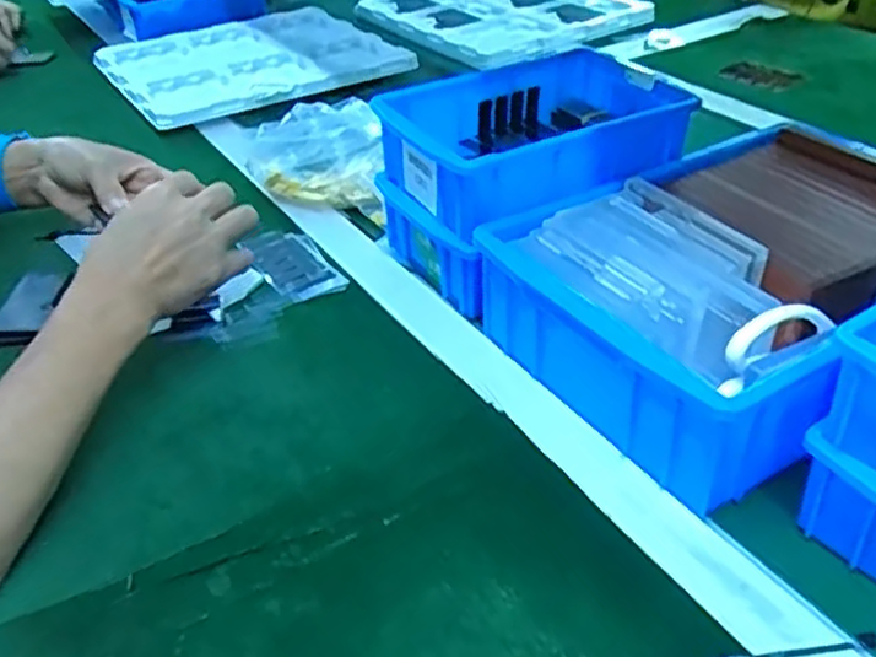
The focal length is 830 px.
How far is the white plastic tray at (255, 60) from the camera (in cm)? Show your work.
Edges: (130, 103), (405, 48)
Real size ~ 34.6 cm
Size in the image = sqrt((405 - 130)**2 + (103 - 48)**2) = 280 px
Depth = focal length * real size / size in the image = 830 * 34.6 / 280 = 102.6 cm
